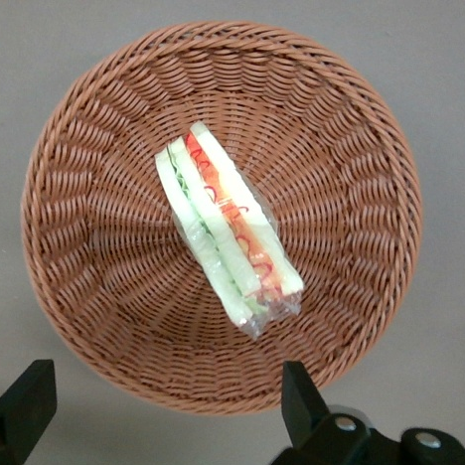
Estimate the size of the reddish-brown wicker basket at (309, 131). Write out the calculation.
True size ≈ 28.8 cm
Edges: (22, 218), (420, 218)
Size in the image = 420 - 22 = 398 px
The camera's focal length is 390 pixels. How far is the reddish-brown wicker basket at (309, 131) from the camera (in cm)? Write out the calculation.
Distance from the camera = focal length × true size / size in the image = 390 × 28.8 / 398 = 28.2 cm
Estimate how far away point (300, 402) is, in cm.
11.8
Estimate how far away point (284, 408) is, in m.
0.14
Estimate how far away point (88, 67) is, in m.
0.31
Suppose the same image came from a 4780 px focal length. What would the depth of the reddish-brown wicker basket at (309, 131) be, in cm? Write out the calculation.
Distance from the camera = focal length × true size / size in the image = 4780 × 28.8 / 398 = 345.9 cm
